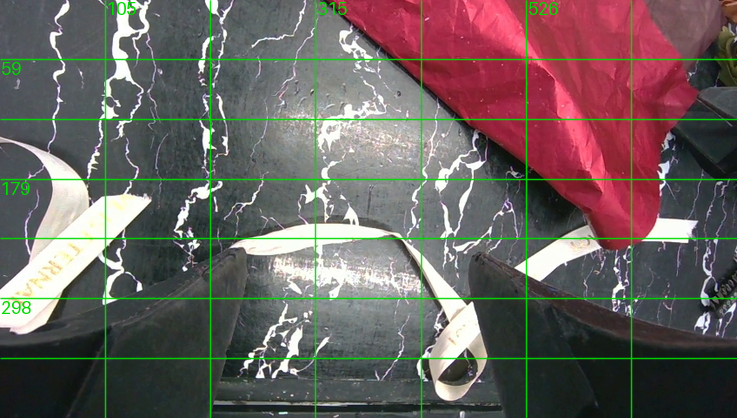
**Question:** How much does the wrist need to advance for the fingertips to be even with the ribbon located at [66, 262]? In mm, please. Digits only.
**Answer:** 52

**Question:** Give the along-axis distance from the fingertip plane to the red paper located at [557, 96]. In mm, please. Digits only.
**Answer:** 160

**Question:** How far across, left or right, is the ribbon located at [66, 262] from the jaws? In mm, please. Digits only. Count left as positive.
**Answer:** 197

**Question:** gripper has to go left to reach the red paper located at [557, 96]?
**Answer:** no

